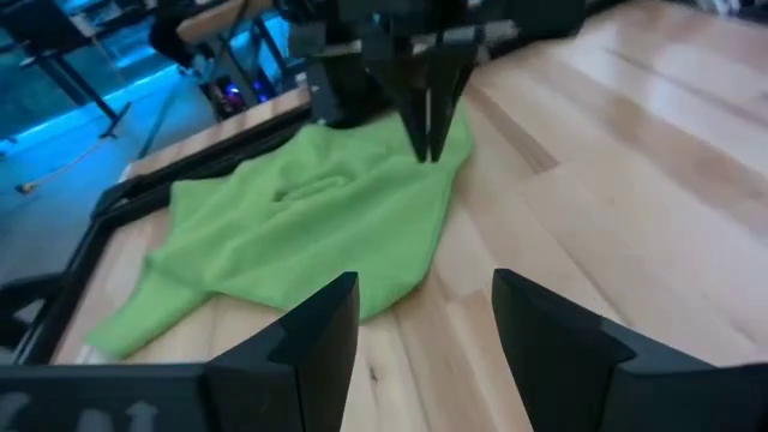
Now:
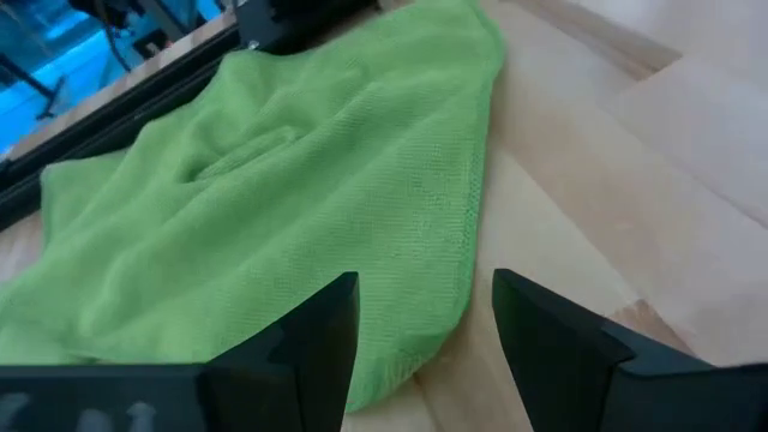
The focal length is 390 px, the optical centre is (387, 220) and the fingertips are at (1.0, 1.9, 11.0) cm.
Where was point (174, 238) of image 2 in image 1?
[268, 232]
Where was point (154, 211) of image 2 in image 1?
[253, 216]
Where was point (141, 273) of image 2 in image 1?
[244, 250]
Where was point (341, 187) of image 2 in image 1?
[367, 215]
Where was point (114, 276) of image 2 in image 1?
[227, 250]
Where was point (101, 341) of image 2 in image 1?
[216, 285]
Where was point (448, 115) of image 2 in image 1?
[432, 181]
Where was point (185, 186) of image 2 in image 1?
[275, 204]
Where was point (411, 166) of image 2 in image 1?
[407, 207]
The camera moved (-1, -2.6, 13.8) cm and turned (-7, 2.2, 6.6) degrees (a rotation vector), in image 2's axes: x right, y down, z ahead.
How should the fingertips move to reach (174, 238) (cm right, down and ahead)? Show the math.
Same point in image 1: (268, 232)
Lens distortion: small
Corrected for the turn = (268, 232) rotated by (7, -2.2, -6.6) degrees = (251, 199)
Disparity in x = 251 - 174 = 77 px
Pixels from centre = 251 - 387 = -136 px
Depth = (focal length * move right - pixels from centre * move ahead) / disparity = (390 * (-1) - (-136) * 13.8) / 77 = (-390 - (-1876.8)) / 77 = 1486.8 / 77 = 19.3 cm
Right of the camera = (x - centre x) * depth / focal length = (174 - 387) * 19.3 / 390 = -10.5 cm
Down from the camera = (y - centre y) * depth / focal length = (238 - 220) * 19.3 / 390 = 0.9 cm
From the fingertips = (right, down, depth) - fingertips = (-10.5, 0.9, 19.3) - (1.0, 1.9, 11.0) = (-11.5, -1.0, 8.3) cm
Would the fingertips close on that exact spot? no
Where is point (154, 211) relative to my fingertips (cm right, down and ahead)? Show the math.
Same point in image 1: (253, 216)
Lens distortion: small
Corrected for the turn = (253, 216) rotated by (7, -2.2, -6.6) degrees = (233, 184)
Disparity in x = 233 - 154 = 79 px
Pixels from centre = 233 - 387 = -154 px
Depth = (focal length * move right - pixels from centre * move ahead) / disparity = (390 * (-1) - (-154) * 13.8) / 79 = (-390 - (-2125.2)) / 79 = 1735.2 / 79 = 22.0 cm
Right of the camera ~ -13.3 cm
Down from the camera ~ -0.5 cm
From the fingertips = (right, down, depth) - fingertips = (-13.3, -0.5, 22.0) - (1.0, 1.9, 11.0) = (-14.3, -2.4, 11.0) cm
Would the fingertips close on that exact spot? no
